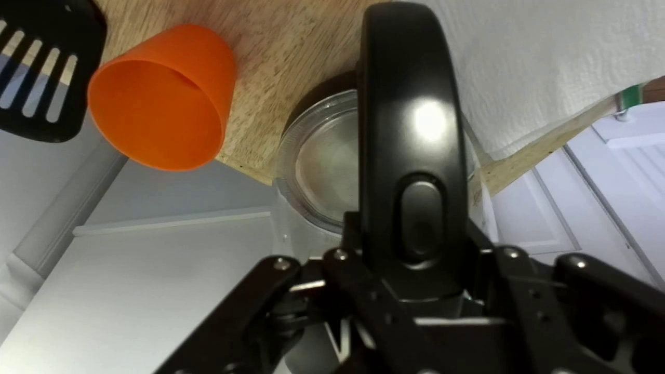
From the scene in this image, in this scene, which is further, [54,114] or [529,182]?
[529,182]

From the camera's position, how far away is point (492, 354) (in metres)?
0.085

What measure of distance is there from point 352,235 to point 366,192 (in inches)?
0.67

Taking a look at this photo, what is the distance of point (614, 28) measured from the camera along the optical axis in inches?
10.04

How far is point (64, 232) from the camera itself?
53.8cm

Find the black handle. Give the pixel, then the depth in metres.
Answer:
(413,130), 0.137 metres

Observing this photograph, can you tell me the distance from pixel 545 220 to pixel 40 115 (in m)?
1.105

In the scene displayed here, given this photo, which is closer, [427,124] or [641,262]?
[427,124]

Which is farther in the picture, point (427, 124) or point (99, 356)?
point (99, 356)

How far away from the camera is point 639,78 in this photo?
28.1 centimetres

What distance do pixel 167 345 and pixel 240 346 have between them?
0.369 m

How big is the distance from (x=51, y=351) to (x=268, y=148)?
0.338m

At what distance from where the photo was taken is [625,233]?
0.961 metres

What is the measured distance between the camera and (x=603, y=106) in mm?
292

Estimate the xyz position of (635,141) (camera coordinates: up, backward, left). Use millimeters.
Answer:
(148, -1179, -926)

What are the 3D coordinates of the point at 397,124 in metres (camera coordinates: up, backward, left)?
(0.023, -0.137, -0.022)

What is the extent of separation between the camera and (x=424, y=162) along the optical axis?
0.135 meters

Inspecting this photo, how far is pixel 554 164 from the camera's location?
1177 millimetres
